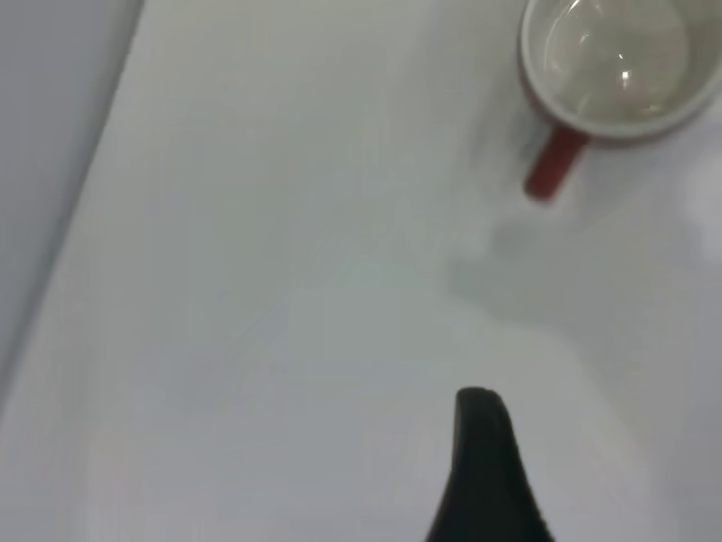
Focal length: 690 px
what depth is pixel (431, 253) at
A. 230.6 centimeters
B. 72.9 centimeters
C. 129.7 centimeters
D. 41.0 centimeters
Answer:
D.
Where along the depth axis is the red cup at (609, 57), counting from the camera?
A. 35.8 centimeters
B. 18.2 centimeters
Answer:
A.
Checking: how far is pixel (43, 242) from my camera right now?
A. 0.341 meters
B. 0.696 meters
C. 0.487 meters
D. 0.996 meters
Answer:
C.
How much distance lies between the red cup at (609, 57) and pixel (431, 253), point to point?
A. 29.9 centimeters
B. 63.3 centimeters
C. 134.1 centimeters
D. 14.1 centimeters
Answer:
D.
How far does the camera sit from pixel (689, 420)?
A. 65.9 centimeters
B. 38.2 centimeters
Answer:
B.
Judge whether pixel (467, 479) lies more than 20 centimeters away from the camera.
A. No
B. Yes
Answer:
A.
